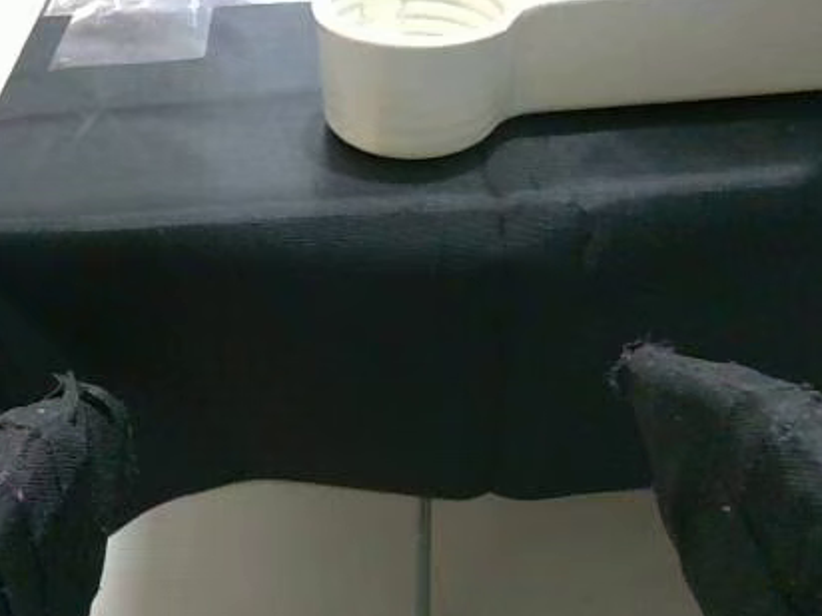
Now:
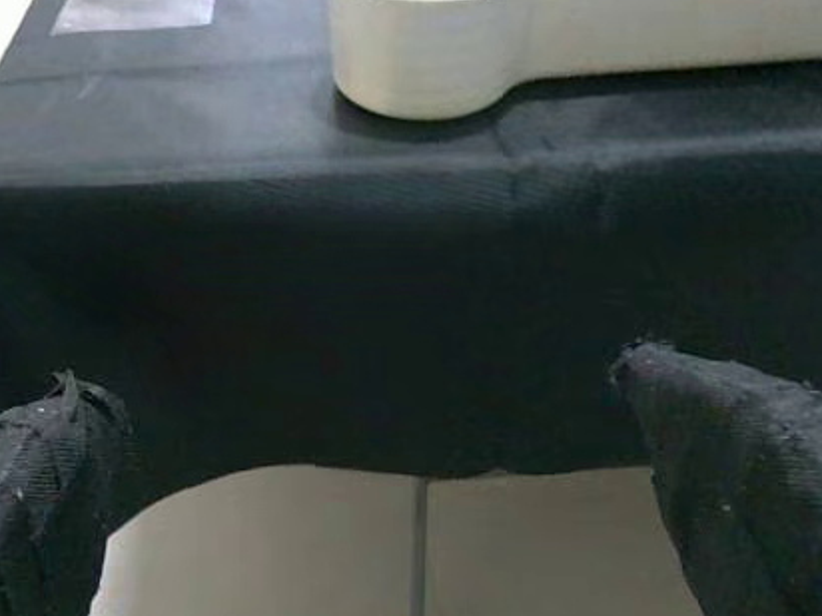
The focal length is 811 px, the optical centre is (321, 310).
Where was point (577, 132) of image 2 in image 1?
[564, 170]
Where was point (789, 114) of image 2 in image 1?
[772, 150]
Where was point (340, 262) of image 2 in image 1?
[331, 301]
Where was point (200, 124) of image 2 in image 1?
[194, 164]
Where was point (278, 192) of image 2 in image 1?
[270, 234]
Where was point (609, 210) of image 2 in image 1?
[594, 249]
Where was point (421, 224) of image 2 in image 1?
[410, 264]
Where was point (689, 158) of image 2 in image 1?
[673, 196]
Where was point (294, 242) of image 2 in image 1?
[286, 282]
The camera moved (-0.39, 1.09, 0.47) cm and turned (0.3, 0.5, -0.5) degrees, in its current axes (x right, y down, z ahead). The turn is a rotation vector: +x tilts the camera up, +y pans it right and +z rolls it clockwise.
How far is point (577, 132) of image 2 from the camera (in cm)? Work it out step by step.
Match in image 1: (564, 170)
Lens distortion: small
Without the rotation = (564, 170) rotated by (-0.3, -0.5, 0.5) degrees = (557, 177)
Disparity in y = 177 - 132 = 45 px
Pixels from centre = 177 - 310 = -133 px
Depth = (focal length × move down - pixels from centre × move ahead) / disparity = (811 × 1.09 - (-133) × 0.47) / 45 = (883.99 - (-62.51)) / 45 = 946.5 / 45 = 21.0 cm
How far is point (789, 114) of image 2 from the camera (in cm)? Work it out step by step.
Match in image 1: (772, 150)
Lens distortion: small
Without the rotation = (772, 150) rotated by (-0.3, -0.5, 0.5) degrees = (764, 159)
Disparity in y = 159 - 114 = 45 px
Pixels from centre = 159 - 310 = -151 px
Depth = (focal length × move down - pixels from centre × move ahead) / disparity = (811 × 1.09 - (-151) × 0.47) / 45 = (883.99 - (-70.97)) / 45 = 954.96 / 45 = 21.2 cm
